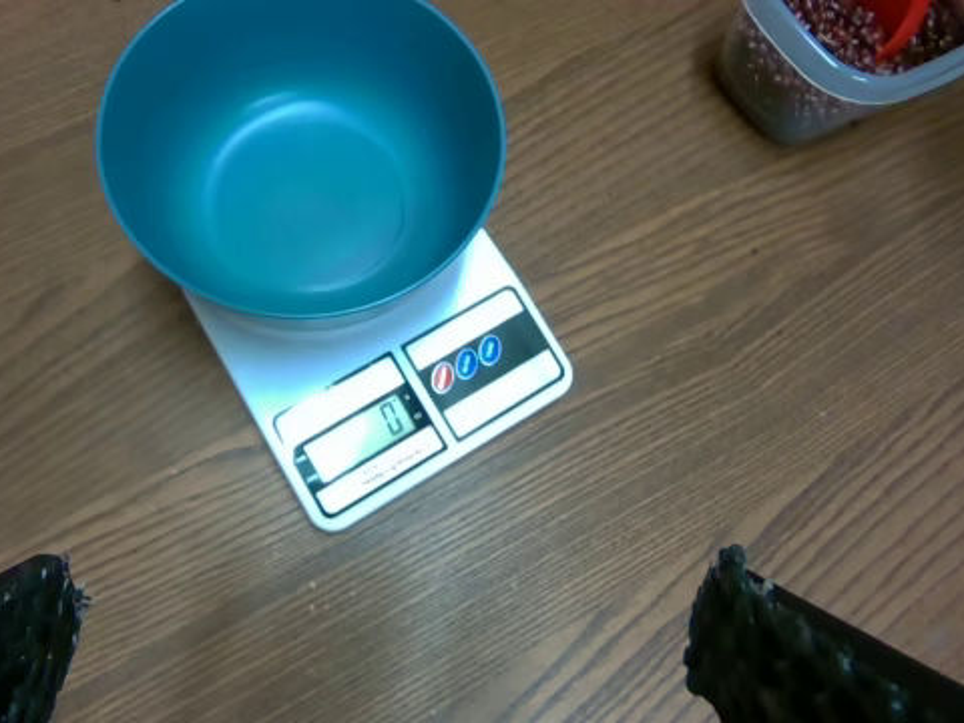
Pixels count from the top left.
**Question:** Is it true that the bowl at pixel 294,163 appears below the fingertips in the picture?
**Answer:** no

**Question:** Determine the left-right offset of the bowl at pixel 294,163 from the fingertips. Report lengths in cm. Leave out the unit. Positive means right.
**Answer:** -5.1

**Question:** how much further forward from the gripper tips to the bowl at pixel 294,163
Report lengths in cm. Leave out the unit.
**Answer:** 26.8

